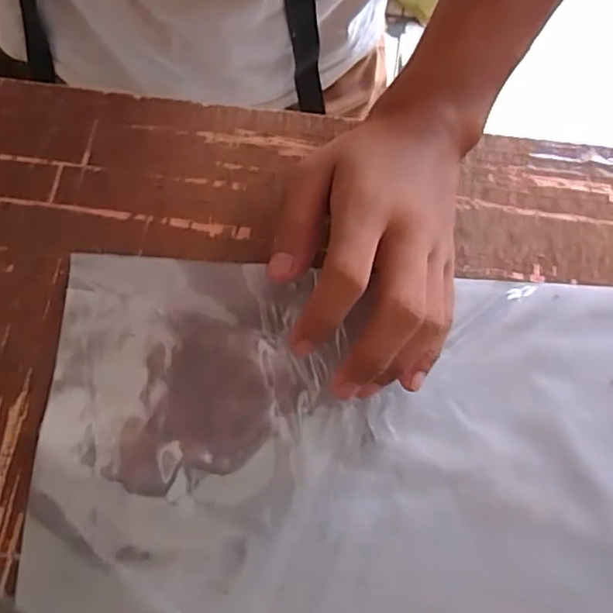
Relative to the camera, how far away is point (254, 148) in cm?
35.8

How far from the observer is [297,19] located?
1.533ft

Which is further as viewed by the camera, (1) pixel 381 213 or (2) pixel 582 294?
(2) pixel 582 294

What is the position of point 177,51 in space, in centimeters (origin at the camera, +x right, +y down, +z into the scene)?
(-10.2, -20.0, 44.6)

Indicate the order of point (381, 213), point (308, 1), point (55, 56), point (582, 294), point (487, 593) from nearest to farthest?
point (381, 213)
point (487, 593)
point (582, 294)
point (308, 1)
point (55, 56)

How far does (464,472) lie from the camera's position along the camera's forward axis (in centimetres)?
31.4

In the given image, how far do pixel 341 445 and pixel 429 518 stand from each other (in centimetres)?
5.1

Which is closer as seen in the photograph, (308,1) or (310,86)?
(308,1)

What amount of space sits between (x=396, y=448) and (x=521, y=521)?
0.208 ft

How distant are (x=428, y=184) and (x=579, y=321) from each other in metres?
0.113

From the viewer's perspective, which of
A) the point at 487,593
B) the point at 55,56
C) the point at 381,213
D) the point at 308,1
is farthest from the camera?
the point at 55,56

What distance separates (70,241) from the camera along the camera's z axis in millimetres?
329

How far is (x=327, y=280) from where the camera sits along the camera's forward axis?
263 millimetres

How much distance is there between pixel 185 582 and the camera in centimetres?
28.6

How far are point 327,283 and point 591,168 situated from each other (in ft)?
0.673

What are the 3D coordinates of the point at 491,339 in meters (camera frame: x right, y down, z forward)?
(0.094, 0.015, 0.342)

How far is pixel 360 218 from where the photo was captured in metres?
0.267

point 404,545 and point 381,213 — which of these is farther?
point 404,545

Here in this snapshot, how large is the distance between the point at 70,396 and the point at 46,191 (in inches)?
4.92

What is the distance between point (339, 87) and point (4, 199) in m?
0.368

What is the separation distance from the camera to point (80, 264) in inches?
12.79

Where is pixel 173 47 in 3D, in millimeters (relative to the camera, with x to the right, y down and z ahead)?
(-105, -202, 444)

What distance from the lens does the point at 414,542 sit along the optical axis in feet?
0.993
